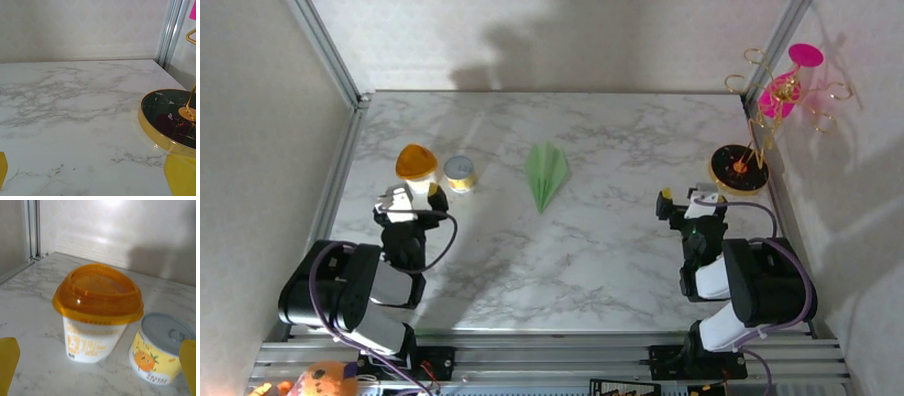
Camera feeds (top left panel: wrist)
Along the gripper's pointing direction, the ornament stand at [177, 122] lies ahead of the fingertips by 0.135 m.
Measured sideways from the fingers, the position of the ornament stand at [177, 122] is 0.137 m to the right.
